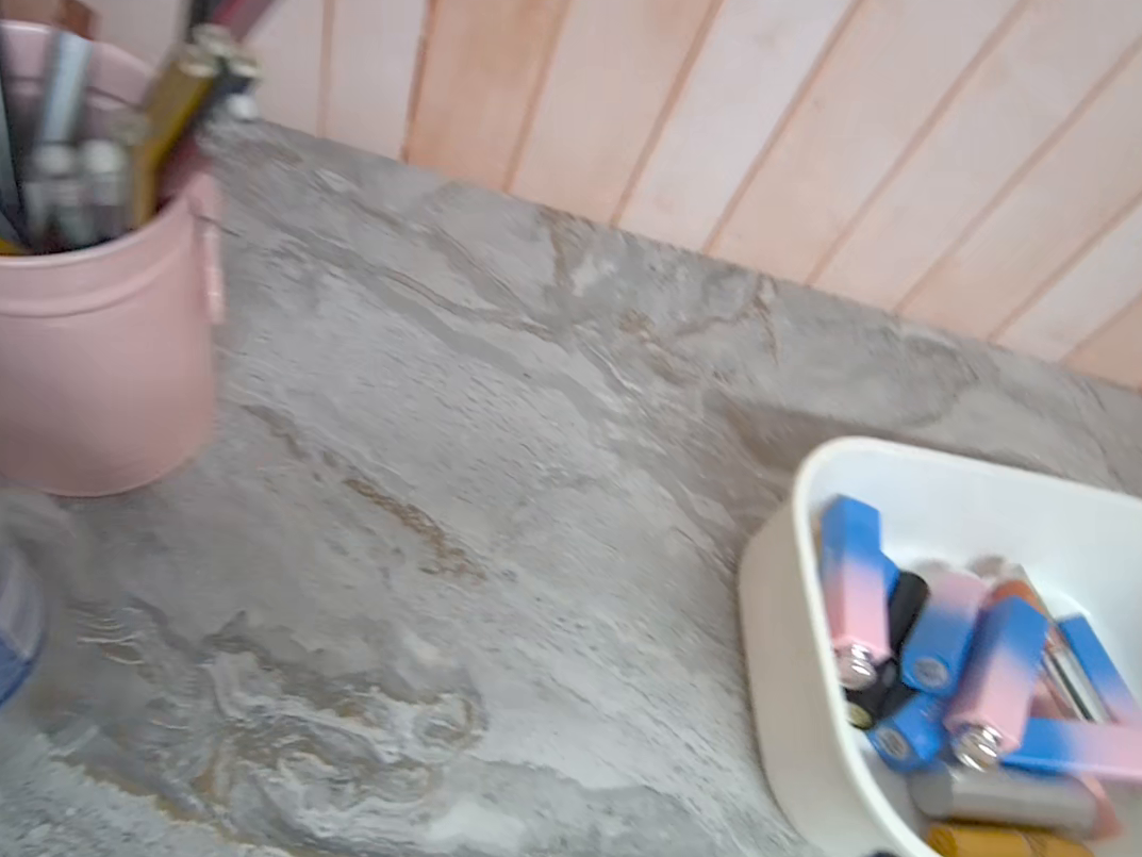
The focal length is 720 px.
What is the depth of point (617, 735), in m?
0.282
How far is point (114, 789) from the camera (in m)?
0.229
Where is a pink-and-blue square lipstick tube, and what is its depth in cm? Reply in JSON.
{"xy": [856, 569], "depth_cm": 30.3}
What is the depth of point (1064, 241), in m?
0.442
